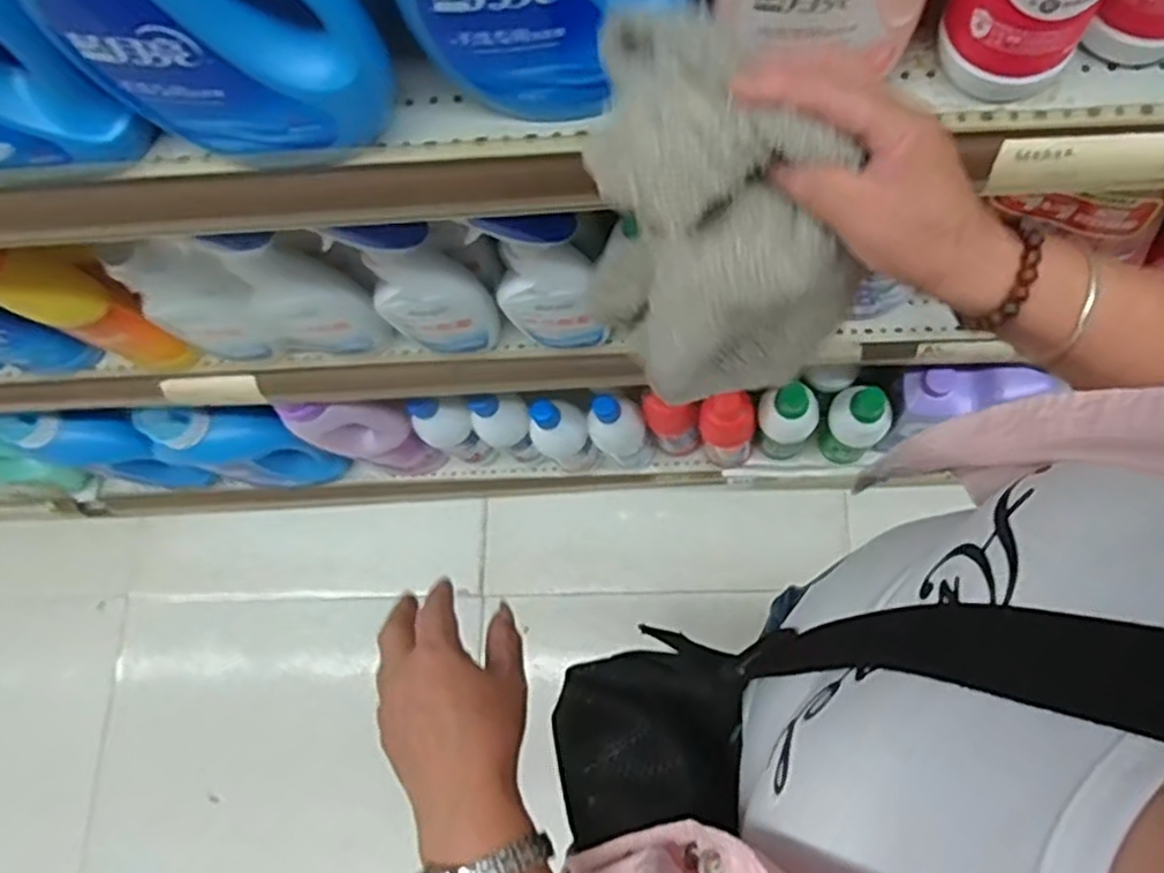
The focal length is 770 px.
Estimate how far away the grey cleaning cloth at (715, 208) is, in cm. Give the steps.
Edges: (695, 2), (695, 401)
Physical span ≈ 19.8 cm
Span in pixels = 401 - 2 = 399 px
Distance from the camera = focal length × physical span / span in pixels = 770 × 19.8 / 399 = 38.2 cm
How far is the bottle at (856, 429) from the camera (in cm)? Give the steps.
Edges: (855, 384), (855, 461)
Physical span ≈ 9.8 cm
Span in pixels = 461 - 384 = 77 px
Distance from the camera = focal length × physical span / span in pixels = 770 × 9.8 / 77 = 98.0 cm
